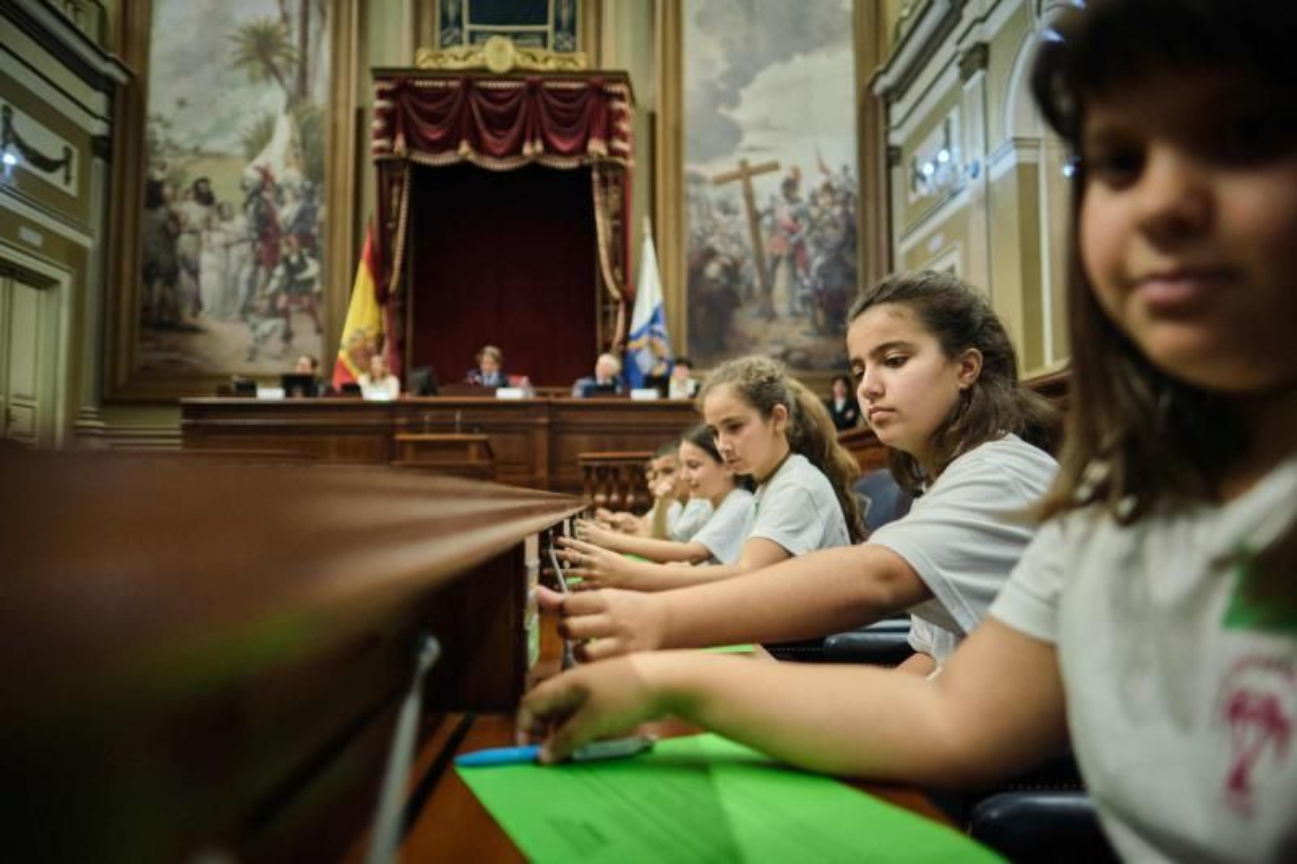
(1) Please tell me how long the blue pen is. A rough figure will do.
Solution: 13 cm
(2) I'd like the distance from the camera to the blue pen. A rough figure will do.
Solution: 82 cm
